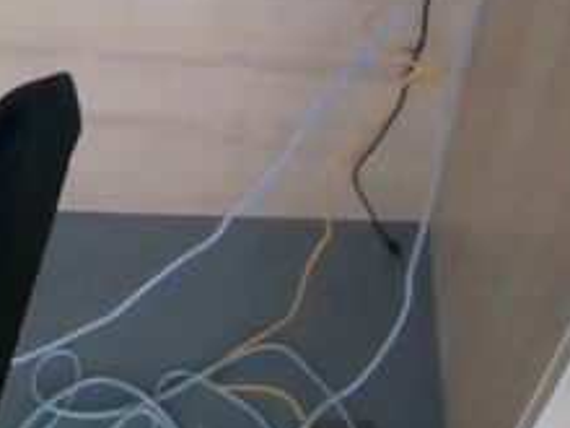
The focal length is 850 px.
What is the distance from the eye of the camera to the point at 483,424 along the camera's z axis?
36.13 inches

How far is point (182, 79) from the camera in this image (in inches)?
42.32

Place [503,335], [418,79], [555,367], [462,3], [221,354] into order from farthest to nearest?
[221,354] → [418,79] → [462,3] → [503,335] → [555,367]

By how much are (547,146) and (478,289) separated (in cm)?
26.6

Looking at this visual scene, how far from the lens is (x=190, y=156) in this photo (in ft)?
3.878

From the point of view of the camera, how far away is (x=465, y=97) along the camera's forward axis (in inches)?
39.77

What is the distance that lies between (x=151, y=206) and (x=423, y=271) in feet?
1.292

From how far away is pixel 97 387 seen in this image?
1131 millimetres

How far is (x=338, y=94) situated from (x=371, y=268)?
0.265m

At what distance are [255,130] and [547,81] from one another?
0.496 m

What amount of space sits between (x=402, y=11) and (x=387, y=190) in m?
0.307

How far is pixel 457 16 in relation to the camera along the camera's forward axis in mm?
962

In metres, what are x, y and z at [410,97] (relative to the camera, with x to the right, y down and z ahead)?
(0.157, -0.142, 1.066)

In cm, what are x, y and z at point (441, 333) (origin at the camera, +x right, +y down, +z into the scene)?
(20.5, 15.4, 113.8)

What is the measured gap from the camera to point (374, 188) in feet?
3.948

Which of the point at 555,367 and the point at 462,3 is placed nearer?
the point at 555,367

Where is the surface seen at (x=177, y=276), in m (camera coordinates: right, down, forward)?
(-0.141, 0.084, 1.214)

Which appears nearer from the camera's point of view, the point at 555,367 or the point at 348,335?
the point at 555,367

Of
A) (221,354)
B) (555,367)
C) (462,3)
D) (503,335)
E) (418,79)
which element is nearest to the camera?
(555,367)

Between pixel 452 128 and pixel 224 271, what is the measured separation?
1.200ft

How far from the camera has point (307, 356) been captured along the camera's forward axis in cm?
114.7

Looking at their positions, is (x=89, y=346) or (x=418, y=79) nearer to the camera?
(x=418, y=79)

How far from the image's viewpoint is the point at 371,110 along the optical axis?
109.5 centimetres
